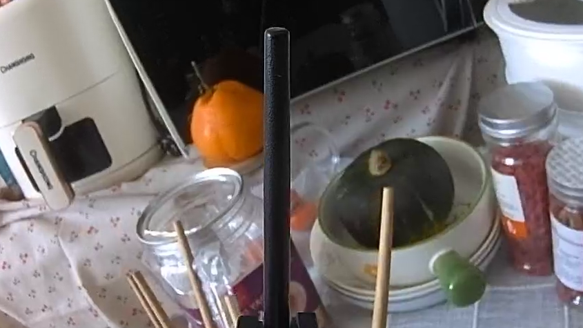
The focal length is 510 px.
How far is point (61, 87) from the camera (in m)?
0.599
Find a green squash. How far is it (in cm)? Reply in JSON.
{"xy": [410, 166], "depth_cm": 39.7}
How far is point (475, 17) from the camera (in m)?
0.551
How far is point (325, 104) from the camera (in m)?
0.620
